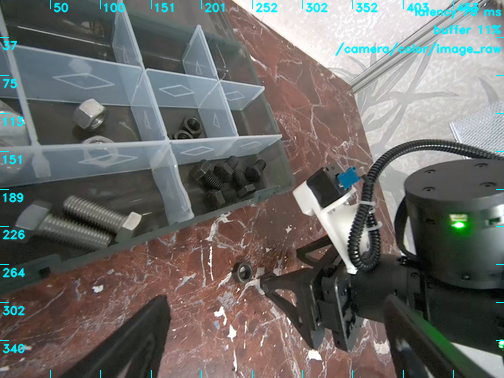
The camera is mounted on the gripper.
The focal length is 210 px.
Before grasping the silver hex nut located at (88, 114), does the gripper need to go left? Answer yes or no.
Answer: Yes.
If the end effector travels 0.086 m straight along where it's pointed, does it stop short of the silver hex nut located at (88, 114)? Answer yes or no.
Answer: Yes.
